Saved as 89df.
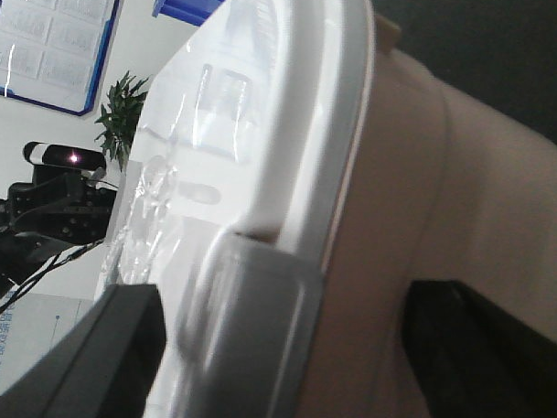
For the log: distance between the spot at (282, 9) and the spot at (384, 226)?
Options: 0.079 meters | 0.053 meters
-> 0.053 meters
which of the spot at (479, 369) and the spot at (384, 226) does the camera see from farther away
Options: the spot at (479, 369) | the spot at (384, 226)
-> the spot at (384, 226)
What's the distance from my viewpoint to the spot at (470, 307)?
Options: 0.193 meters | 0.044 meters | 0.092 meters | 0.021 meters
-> 0.092 meters
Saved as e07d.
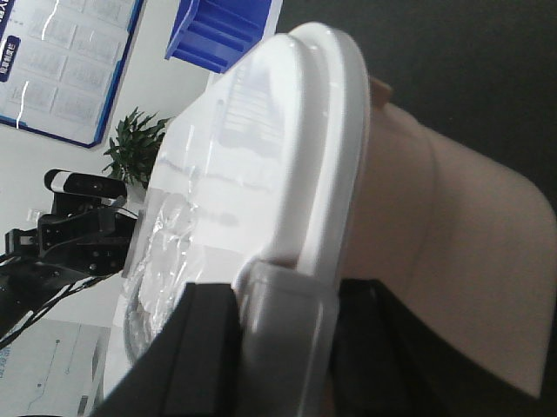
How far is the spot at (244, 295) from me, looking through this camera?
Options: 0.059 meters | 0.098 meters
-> 0.098 meters
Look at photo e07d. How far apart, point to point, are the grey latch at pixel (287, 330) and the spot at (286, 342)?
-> 0.002 meters.
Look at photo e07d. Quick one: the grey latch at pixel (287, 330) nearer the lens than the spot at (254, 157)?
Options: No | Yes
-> Yes
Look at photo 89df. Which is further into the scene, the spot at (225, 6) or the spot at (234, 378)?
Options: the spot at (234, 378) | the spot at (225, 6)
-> the spot at (225, 6)
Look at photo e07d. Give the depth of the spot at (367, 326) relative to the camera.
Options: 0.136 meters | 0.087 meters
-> 0.087 meters
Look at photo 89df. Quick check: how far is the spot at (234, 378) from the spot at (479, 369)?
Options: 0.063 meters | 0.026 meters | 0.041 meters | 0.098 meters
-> 0.041 meters
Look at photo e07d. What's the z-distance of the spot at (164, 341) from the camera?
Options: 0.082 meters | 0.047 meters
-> 0.082 meters
